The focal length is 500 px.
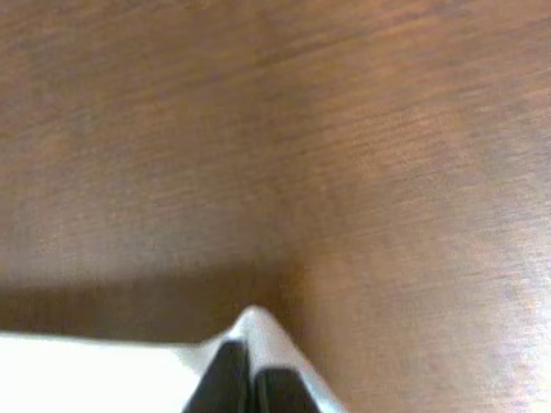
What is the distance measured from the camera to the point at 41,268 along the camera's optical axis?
0.399 feet

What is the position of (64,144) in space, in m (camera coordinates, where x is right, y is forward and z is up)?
(-0.048, 0.111, 0.014)

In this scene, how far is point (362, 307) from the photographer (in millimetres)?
108

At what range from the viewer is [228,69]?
3.91 inches

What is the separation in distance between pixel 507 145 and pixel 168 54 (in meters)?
0.069

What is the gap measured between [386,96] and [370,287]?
40 mm

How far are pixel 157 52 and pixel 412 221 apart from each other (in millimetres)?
63

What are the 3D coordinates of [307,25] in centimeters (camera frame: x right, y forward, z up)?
(0.6, 9.4, 3.5)

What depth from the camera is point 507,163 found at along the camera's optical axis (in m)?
0.095

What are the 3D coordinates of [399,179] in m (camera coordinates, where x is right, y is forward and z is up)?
(0.024, 0.099, 0.006)

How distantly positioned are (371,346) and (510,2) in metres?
0.073

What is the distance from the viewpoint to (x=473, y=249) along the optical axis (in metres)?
0.100

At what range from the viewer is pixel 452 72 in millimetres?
92

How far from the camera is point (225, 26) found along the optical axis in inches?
3.82

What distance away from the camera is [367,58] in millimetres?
94

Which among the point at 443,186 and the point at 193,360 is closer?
the point at 443,186

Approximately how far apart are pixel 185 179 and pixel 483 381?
0.251ft

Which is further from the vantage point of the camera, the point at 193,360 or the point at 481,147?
the point at 193,360

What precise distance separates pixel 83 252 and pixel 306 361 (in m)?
0.059

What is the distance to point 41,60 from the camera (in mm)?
106

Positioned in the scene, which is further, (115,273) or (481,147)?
(115,273)
